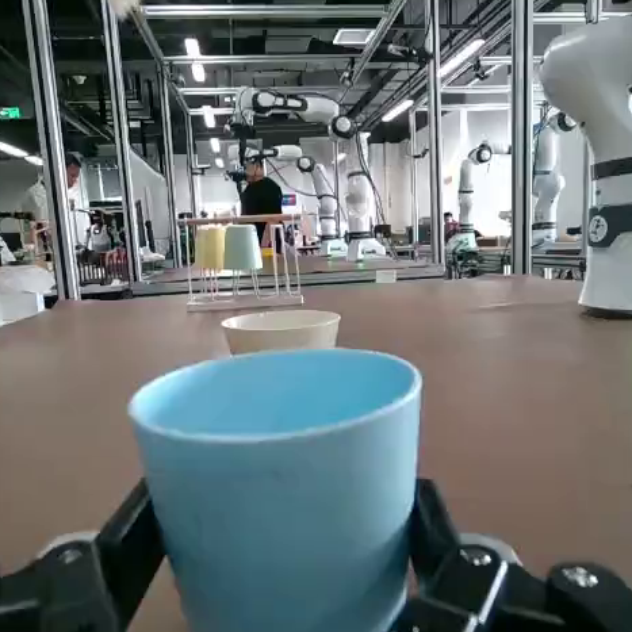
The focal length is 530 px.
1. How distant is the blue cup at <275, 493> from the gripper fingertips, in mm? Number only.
56
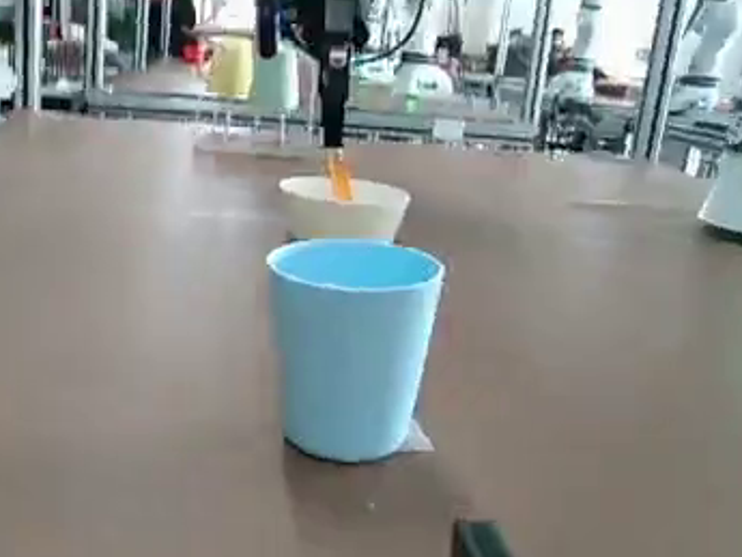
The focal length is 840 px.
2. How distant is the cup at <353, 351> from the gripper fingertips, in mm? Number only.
191
